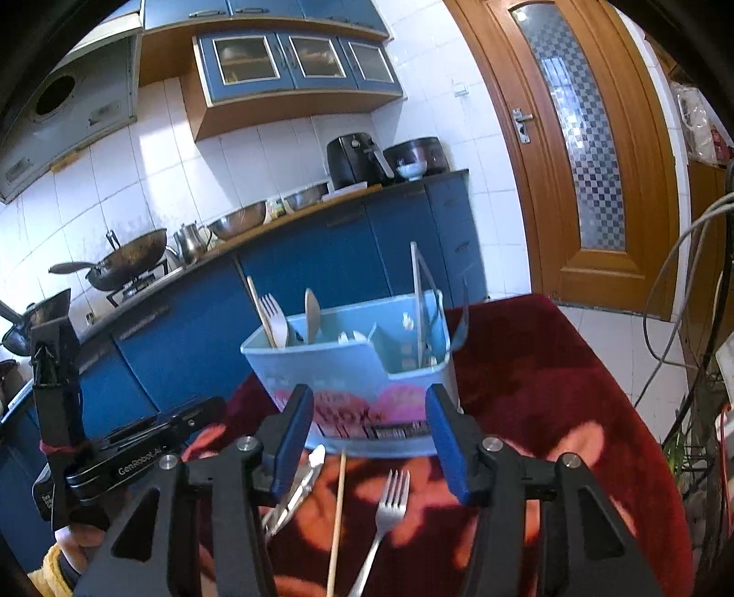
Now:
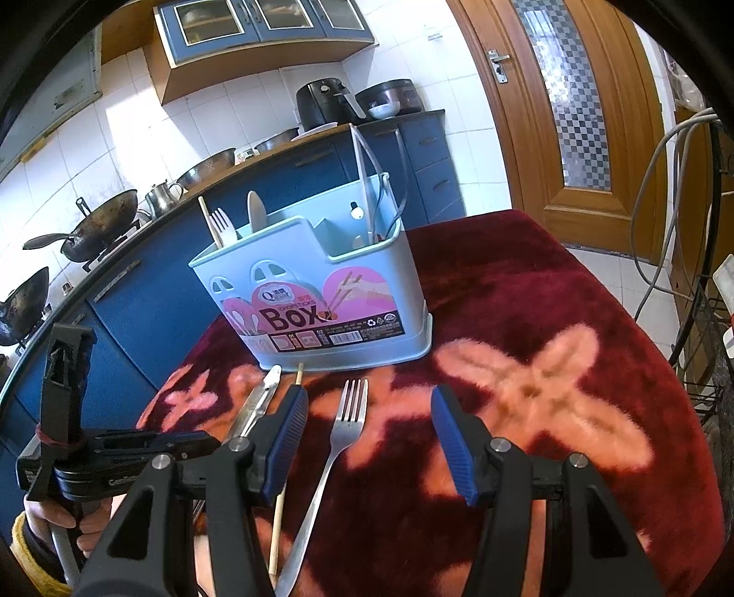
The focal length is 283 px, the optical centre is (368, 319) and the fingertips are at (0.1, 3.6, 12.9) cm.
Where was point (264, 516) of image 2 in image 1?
[315, 581]
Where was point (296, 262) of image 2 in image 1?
[356, 376]
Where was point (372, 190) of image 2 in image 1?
[425, 307]
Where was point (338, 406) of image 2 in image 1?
[382, 491]
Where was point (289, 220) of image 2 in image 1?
[354, 340]
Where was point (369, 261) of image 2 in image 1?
[423, 380]
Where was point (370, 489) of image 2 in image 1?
[412, 562]
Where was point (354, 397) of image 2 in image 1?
[397, 486]
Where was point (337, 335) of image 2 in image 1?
[383, 431]
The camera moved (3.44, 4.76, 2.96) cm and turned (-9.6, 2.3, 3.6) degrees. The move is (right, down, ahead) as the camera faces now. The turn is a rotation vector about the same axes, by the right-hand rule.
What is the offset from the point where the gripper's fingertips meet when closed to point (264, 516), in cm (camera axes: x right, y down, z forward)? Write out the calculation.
Match in image 1: (315, 581)
Lens distortion: too large to triangulate
Estimated depth ≈ 14.4 cm
Right of the camera ≈ -6.9 cm
Down from the camera ≈ 13.1 cm
Offset = (right, down, depth) - fingertips = (-6.9, 13.1, 14.4) - (0.1, 3.6, 12.9) = (-7.0, 9.5, 1.5) cm
Would closing now pinch that exact spot? no
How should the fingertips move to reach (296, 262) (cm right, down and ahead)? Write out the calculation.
Match in image 1: (356, 376)
Lens distortion: small
Without the rotation = (356, 376) rotated by (9.6, -2.3, -3.6) degrees = (347, 329)
Disparity in y = 329 - 262 = 67 px
Pixels from centre = 329 - 319 = 10 px
Depth = (focal length × move down - pixels from centre × move ahead) / disparity = (283 × 4.76 - 10 × 2.96) / 67 = (1347.08 - 29.6) / 67 = 1317.48 / 67 = 19.7 cm
Right of the camera ≈ -5.2 cm
Down from the camera ≈ -4.1 cm
Offset = (right, down, depth) - fingertips = (-5.2, -4.1, 19.7) - (0.1, 3.6, 12.9) = (-5.3, -7.7, 6.8) cm
Would closing now pinch that exact spot? no
